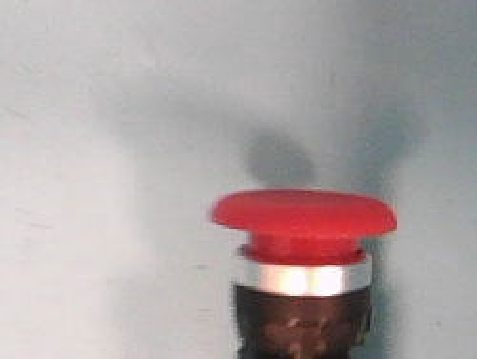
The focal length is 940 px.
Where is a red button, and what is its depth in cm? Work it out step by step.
Location: (300, 226)
Edge pixels: (224, 227), (395, 227)
Apparent span = 395 - 224 = 171 px
Physical span ≈ 3.6 cm
Depth = focal length * physical span / apparent span = 940 * 3.6 / 171 = 19.8 cm
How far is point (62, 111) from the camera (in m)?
0.22
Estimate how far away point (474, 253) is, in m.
0.24
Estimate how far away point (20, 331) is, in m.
0.23
